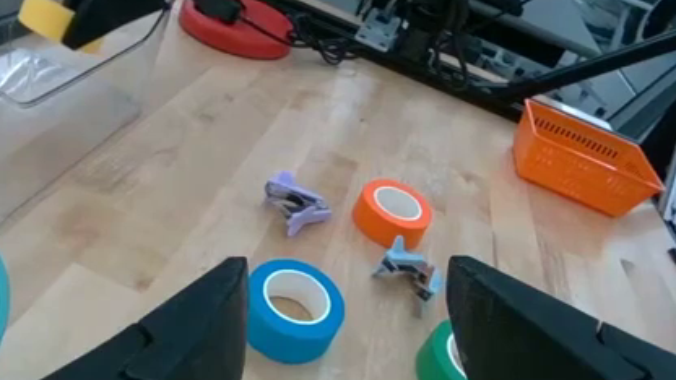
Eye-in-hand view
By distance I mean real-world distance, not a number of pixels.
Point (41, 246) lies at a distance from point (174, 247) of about 82mm.
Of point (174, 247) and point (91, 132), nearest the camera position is point (174, 247).
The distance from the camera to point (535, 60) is 1077mm.
